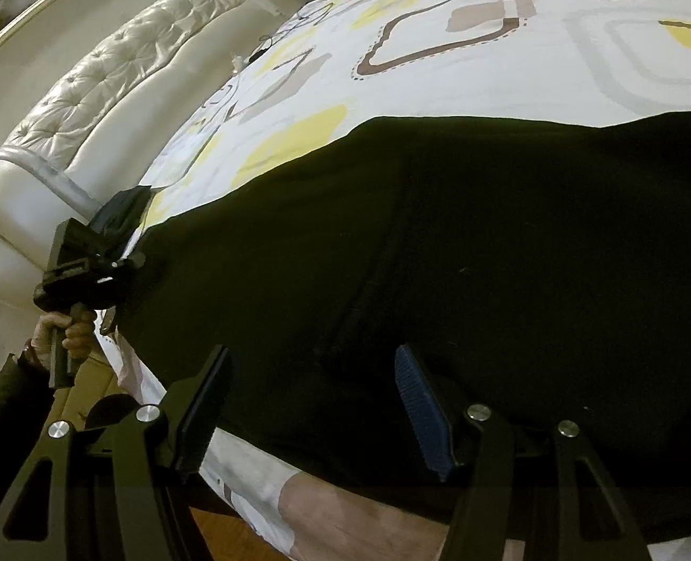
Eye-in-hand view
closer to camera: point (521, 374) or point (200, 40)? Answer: point (521, 374)
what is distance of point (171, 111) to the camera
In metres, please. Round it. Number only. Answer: 0.97
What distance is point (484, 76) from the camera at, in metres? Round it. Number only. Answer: 0.23
